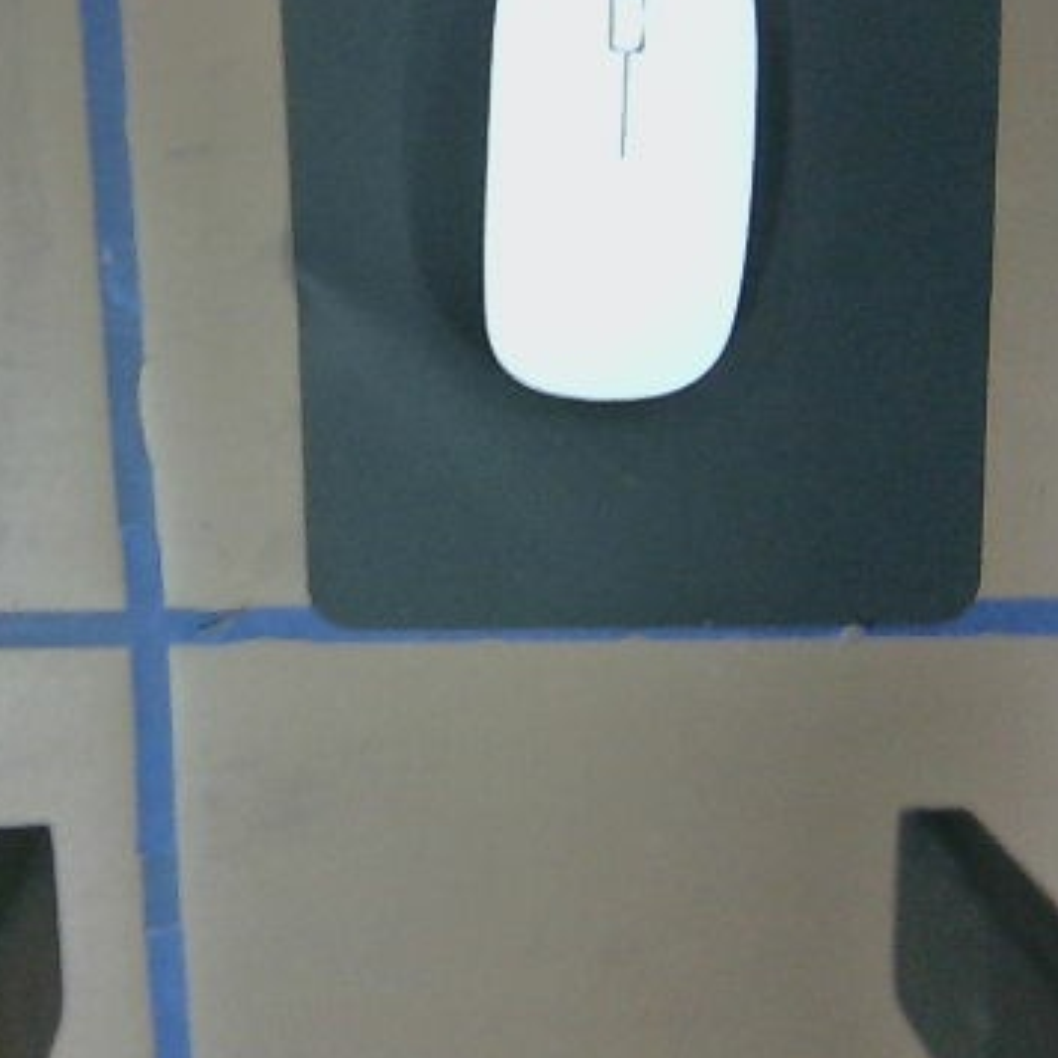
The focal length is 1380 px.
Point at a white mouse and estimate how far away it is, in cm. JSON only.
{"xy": [619, 135], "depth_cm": 30.2}
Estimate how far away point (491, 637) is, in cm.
34.7
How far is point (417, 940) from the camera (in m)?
0.363
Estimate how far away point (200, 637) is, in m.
0.352
